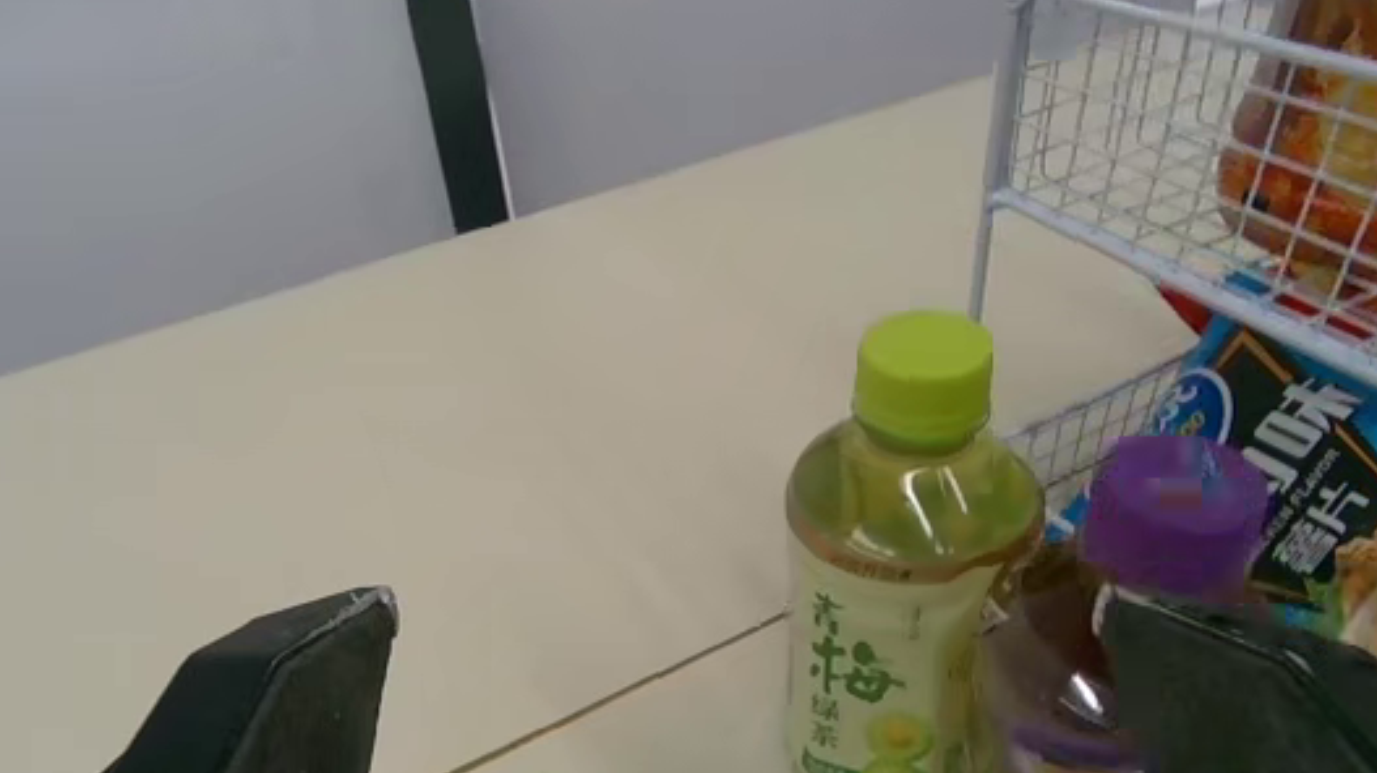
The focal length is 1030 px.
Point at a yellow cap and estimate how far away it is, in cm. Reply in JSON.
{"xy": [923, 361], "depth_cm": 21.9}
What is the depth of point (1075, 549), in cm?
20.8
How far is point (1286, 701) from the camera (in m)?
0.074
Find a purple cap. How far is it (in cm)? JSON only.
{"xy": [1177, 505], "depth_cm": 17.9}
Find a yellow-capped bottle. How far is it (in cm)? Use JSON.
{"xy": [910, 507], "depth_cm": 23.2}
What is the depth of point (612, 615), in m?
0.392
